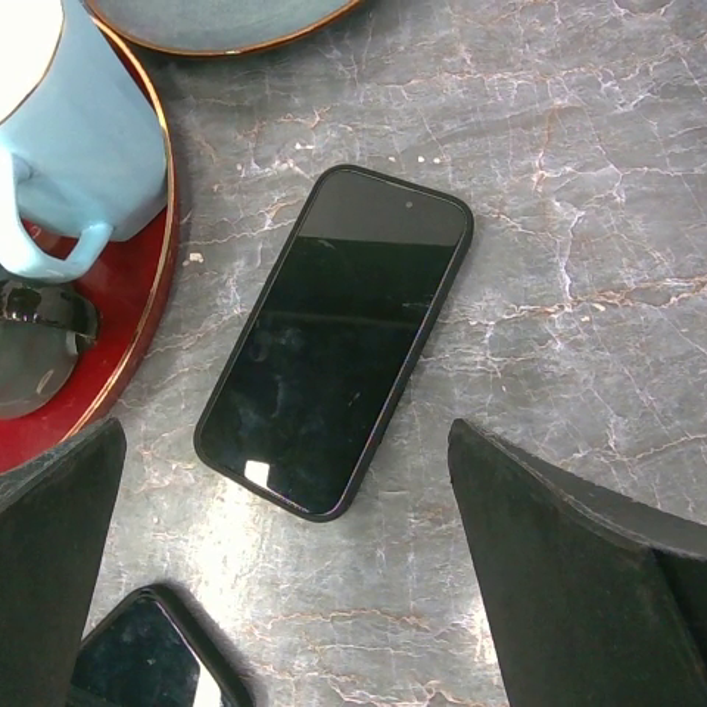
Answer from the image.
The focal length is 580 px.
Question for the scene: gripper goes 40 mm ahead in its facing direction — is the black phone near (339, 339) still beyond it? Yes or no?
yes
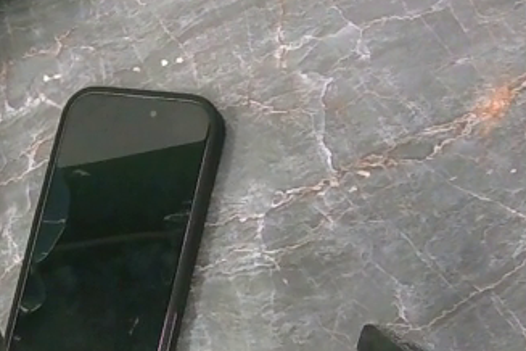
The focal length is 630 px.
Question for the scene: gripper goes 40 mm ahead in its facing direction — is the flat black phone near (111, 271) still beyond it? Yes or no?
yes
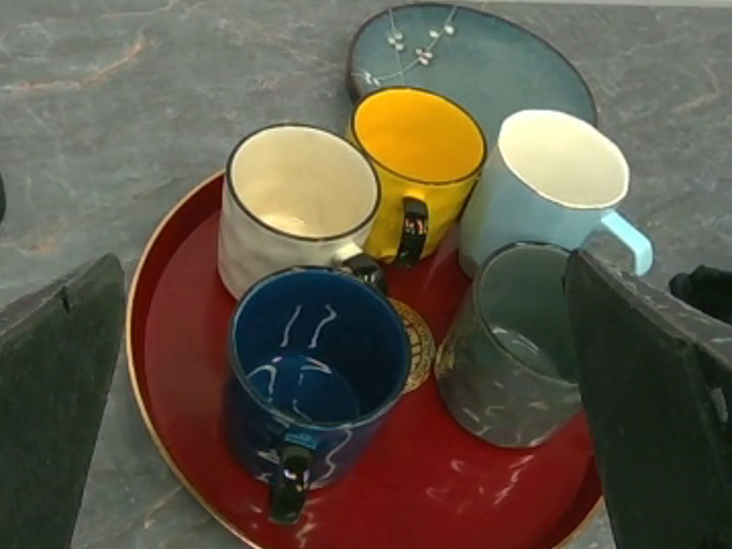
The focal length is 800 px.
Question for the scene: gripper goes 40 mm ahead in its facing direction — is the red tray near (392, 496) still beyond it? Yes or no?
yes
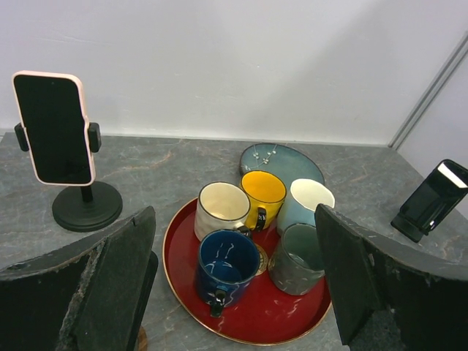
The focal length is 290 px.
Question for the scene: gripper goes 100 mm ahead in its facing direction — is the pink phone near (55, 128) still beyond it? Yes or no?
yes
